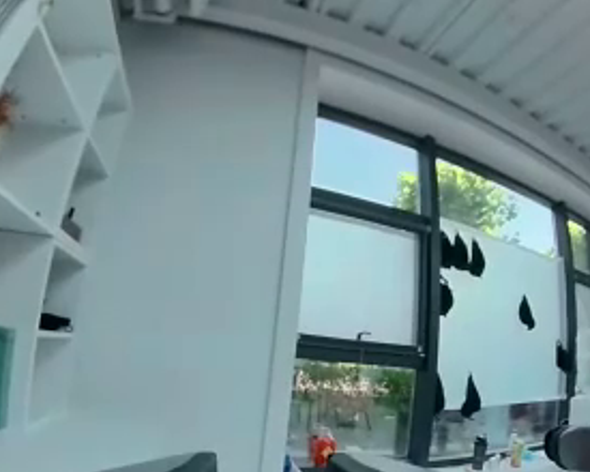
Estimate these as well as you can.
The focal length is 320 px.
Could you estimate how far the spot at pixel x=389, y=273 is from the camera?
1. 1.12 m 2. 5.51 m 3. 1.91 m 4. 3.24 m
-> 3
How far from the camera would you say the spot at pixel x=136, y=331 is?
1. 1.09 m 2. 1.74 m 3. 2.76 m
-> 1
Depth of the spot at pixel x=541, y=322 from the viewer?
1. 1.12 m 2. 0.26 m 3. 2.30 m 4. 0.54 m
-> 3
In this picture, how far from the camera is the spot at pixel x=18, y=325?
1. 0.16 m 2. 0.08 m 3. 0.32 m 4. 0.62 m
-> 4
Checking: how far is the spot at pixel x=447, y=284 from the spot at pixel x=237, y=164?
1. 1.54 m 2. 2.44 m 3. 3.86 m
-> 1
